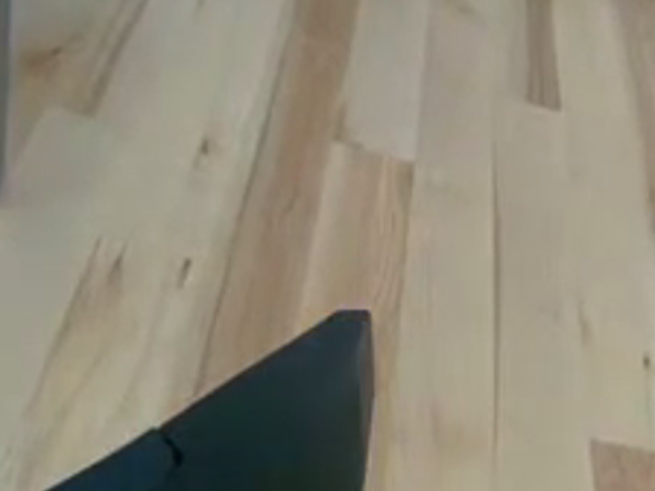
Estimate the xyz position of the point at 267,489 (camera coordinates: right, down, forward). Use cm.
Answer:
(-0.4, 1.8, 7.2)

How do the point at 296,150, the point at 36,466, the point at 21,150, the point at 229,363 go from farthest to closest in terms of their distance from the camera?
the point at 296,150 → the point at 21,150 → the point at 229,363 → the point at 36,466

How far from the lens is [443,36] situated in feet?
1.906

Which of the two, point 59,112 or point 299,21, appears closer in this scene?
point 59,112

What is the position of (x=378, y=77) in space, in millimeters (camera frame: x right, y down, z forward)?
(30, -96, 538)

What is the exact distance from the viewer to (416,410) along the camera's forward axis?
395mm

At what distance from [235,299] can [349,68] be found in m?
0.182

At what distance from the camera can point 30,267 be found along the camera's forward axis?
40.2cm

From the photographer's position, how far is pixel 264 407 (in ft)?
0.265

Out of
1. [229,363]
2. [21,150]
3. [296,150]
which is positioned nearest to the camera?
[229,363]

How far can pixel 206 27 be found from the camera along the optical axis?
532 mm

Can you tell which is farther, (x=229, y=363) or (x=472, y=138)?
(x=472, y=138)

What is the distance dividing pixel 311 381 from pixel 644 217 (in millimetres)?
461

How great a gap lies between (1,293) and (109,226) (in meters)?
0.053

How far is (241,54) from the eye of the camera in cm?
52.3

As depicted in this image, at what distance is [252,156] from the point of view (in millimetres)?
472

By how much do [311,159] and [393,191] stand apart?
4.4 cm

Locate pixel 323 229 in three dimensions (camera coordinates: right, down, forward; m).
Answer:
(0.000, -0.008, 0.450)

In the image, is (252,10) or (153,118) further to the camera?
(252,10)

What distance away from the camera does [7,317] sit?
0.384m

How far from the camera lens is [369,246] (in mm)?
449

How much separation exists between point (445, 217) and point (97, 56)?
192 mm
